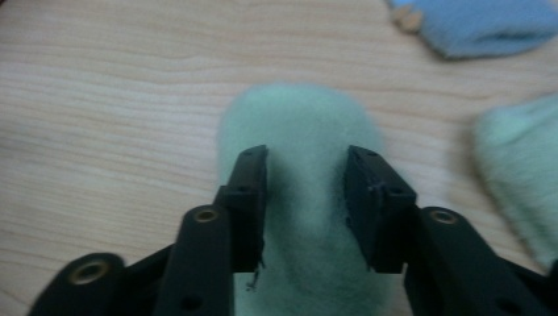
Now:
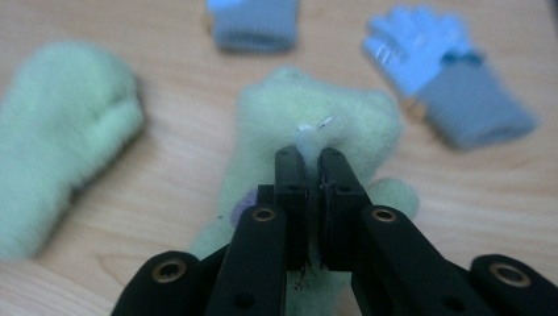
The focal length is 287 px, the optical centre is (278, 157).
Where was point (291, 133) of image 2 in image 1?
moved
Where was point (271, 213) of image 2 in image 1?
on the gripper
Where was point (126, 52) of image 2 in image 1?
[308, 77]
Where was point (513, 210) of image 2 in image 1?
out of view
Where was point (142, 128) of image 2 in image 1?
hidden
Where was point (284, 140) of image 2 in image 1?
moved
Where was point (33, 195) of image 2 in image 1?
out of view
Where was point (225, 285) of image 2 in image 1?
on the gripper
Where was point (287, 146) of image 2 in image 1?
moved
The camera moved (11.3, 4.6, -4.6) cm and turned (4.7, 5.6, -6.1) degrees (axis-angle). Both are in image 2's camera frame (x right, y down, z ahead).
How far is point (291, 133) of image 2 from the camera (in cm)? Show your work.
Match in image 1: it moved, so can't triangulate
Depth ≈ 9.1 cm
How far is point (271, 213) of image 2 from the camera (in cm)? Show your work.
Match in image 1: it moves with the camera, so can't triangulate
Depth ≈ 7.0 cm
